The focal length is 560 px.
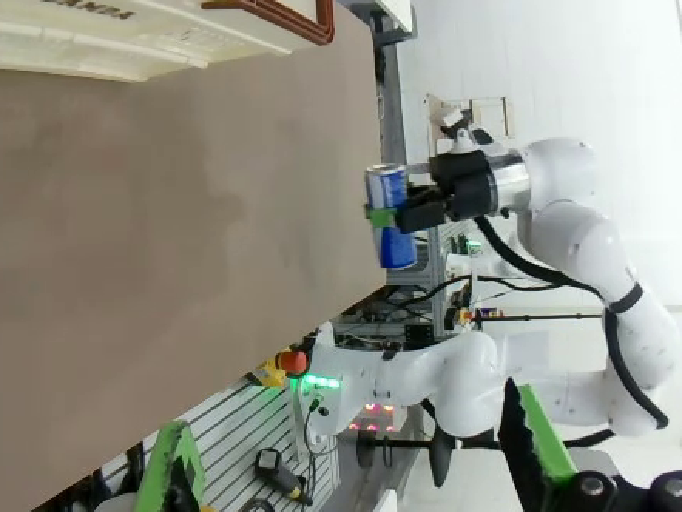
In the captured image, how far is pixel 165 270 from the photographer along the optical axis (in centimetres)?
54.9

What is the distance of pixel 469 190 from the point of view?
688mm

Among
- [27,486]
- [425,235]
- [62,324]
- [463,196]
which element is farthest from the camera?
[425,235]

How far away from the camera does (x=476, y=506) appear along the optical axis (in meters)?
3.863

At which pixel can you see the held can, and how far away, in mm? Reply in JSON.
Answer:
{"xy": [397, 250], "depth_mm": 718}

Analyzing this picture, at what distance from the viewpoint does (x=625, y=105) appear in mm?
3882

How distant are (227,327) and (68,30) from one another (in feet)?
1.390

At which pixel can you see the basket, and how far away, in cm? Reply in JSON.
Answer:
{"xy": [64, 6], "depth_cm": 26.1}

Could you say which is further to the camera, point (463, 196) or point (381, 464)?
point (381, 464)

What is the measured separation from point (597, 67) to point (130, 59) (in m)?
4.330

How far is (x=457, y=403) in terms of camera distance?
1013mm

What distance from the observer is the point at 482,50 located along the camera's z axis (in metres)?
4.258

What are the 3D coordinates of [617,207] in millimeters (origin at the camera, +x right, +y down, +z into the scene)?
(2189, -398, 4046)

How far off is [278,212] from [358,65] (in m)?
0.481

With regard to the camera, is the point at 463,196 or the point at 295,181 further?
the point at 295,181

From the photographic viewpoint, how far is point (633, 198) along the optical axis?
397.5cm

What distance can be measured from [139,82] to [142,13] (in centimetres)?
22.2

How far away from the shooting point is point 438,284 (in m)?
2.905

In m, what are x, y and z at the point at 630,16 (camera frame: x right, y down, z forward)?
(2.283, -1.904, 3.725)
